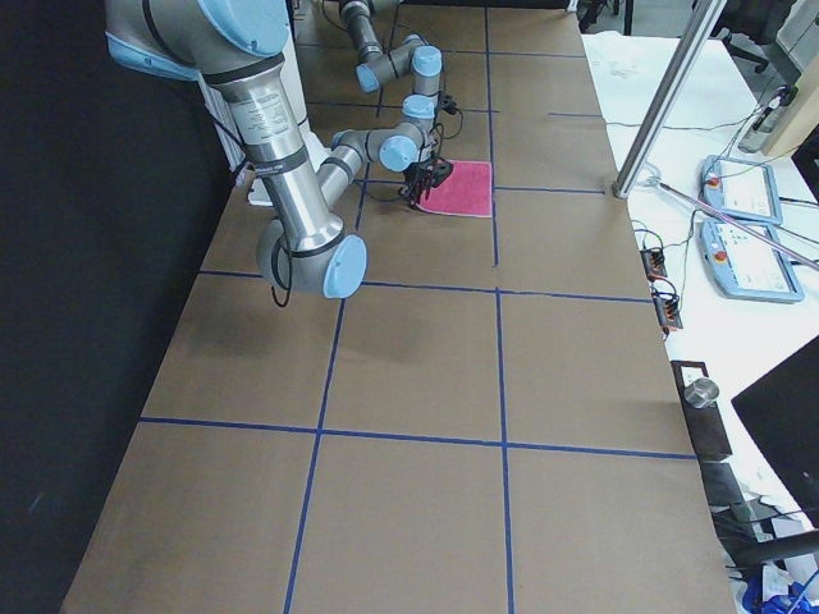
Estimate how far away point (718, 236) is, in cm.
145.0
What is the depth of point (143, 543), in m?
0.898
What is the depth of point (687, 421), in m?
1.051
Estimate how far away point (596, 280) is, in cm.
125.8
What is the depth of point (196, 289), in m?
1.233
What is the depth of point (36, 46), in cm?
75.8
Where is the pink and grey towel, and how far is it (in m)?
(466, 189), 1.448 m
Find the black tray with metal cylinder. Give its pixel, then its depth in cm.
(707, 425), 106.7 cm
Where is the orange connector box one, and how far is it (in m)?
(654, 261), 1.374 m
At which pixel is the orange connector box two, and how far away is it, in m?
(666, 303), 1.290 m
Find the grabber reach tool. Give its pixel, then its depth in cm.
(648, 175), 163.1 cm
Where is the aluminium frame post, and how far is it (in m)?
(645, 140), 1.264 m
